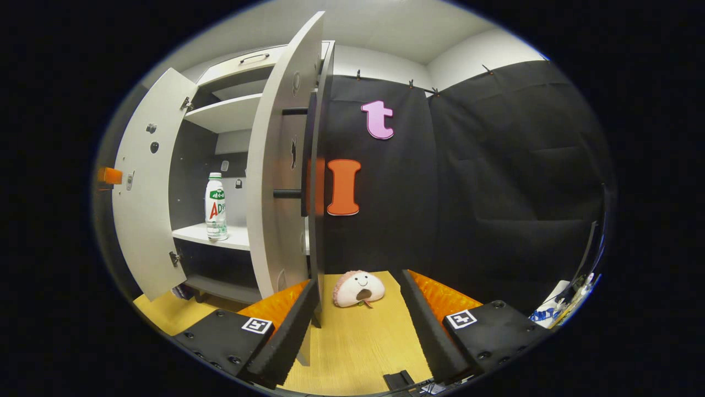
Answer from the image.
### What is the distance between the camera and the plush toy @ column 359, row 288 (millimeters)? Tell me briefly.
Looking through the camera, the plush toy @ column 359, row 288 is about 621 mm away.

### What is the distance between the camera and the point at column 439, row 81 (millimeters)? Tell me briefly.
Looking through the camera, the point at column 439, row 81 is about 1438 mm away.

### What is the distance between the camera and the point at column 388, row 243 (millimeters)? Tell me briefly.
Looking through the camera, the point at column 388, row 243 is about 973 mm away.

